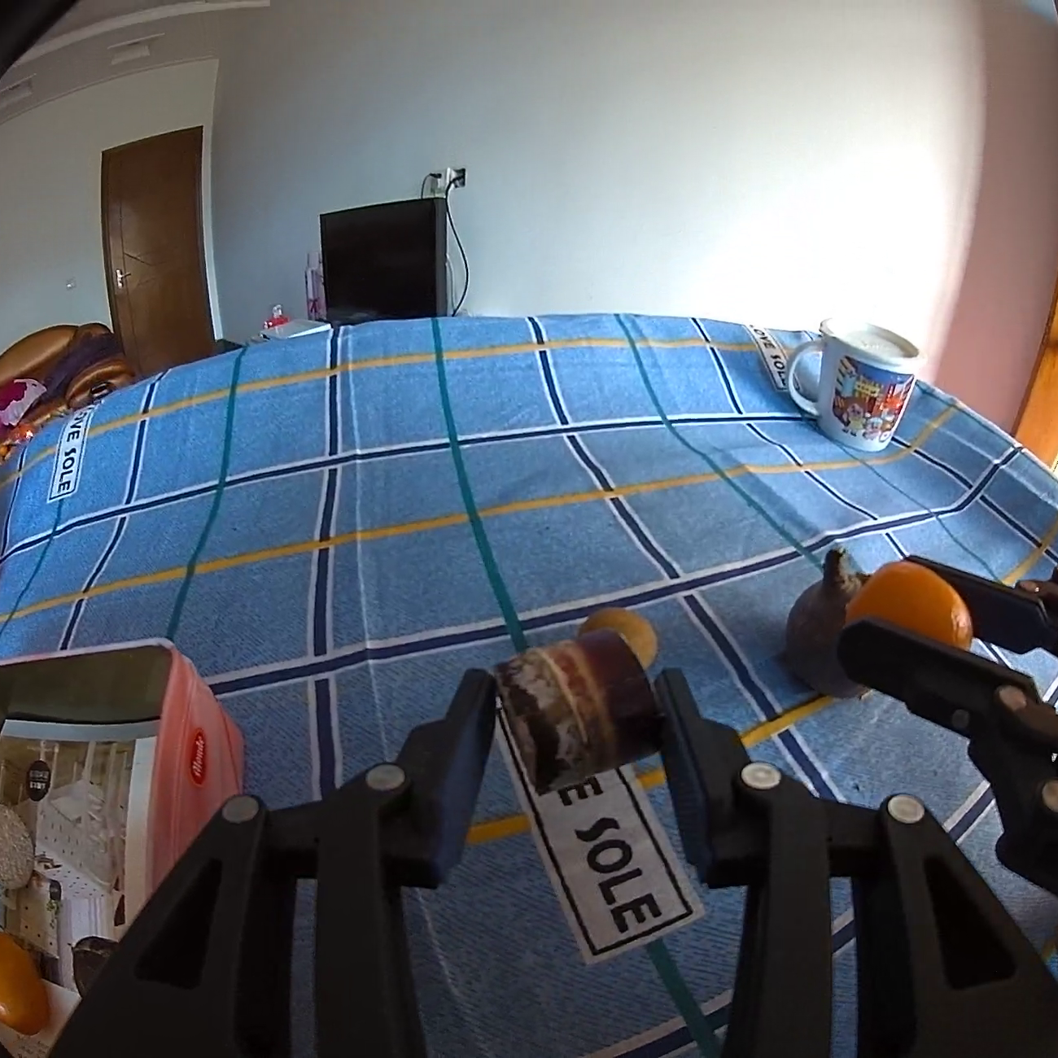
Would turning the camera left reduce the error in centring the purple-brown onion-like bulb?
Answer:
No.
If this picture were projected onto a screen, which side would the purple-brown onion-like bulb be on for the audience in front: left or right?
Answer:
Right.
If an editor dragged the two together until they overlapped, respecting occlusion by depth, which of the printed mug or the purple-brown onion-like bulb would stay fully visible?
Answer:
The purple-brown onion-like bulb.
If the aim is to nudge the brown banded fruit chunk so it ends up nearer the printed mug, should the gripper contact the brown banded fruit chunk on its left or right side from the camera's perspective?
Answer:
Left.
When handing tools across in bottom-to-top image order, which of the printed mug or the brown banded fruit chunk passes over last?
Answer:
The printed mug.
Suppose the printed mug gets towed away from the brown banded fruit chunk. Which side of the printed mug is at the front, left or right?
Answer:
Right.
